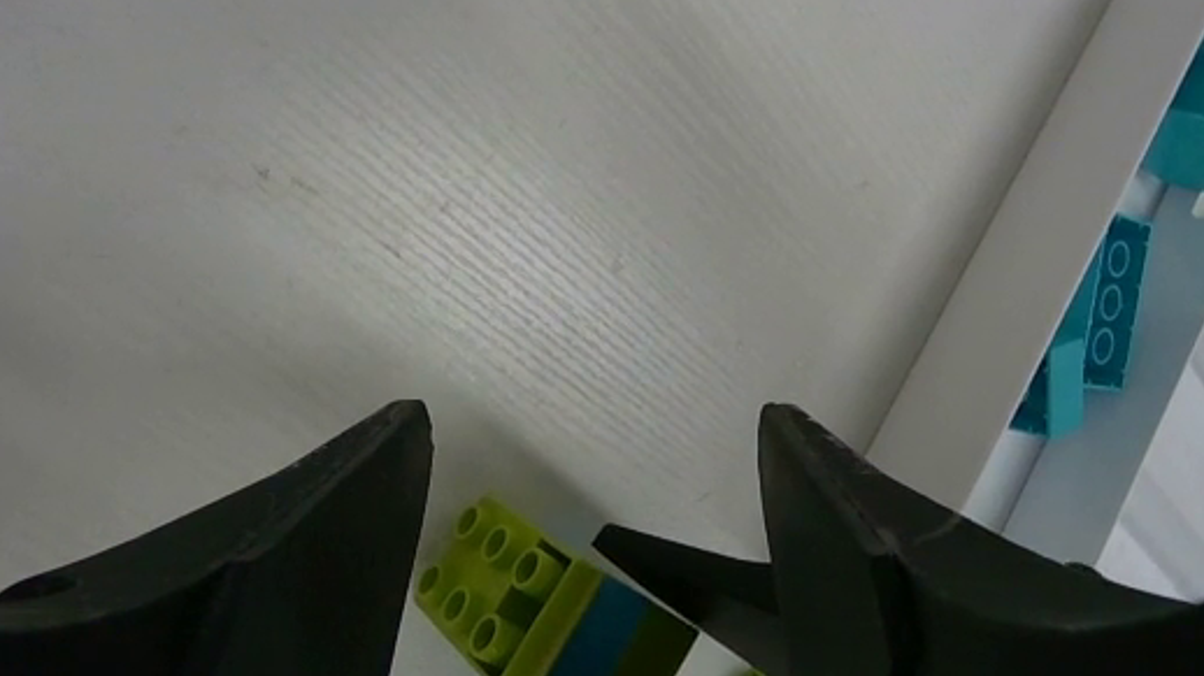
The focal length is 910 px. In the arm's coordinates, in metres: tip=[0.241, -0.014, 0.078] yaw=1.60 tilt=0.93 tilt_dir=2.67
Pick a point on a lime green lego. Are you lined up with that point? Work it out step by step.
Lime green lego: pixel (505, 593)
Going straight down, the gripper lands at: (437, 361)
Offset right in the image ≈ 0.004 m
Offset up in the image ≈ -0.048 m
Image right, in the arm's axes = (cos(yaw), sin(yaw)) = (cos(1.60), sin(1.60)) = (-0.029, 1.000)
Image up, in the arm's axes = (-sin(yaw), cos(yaw)) = (-1.000, -0.029)
Move = offset right * image right + offset up * image up = 0.004 * (-0.029, 1.000) + (-0.048) * (-1.000, -0.029) = (0.048, 0.005) m
New position = tip + move = (0.241, -0.014) + (0.048, 0.005) = (0.289, -0.009) m
Distance to move = sqrt(0.048^2 + 0.005^2) = 0.048 m
Lined up (within 0.02 m)? 0.048 >= 0.02, so no
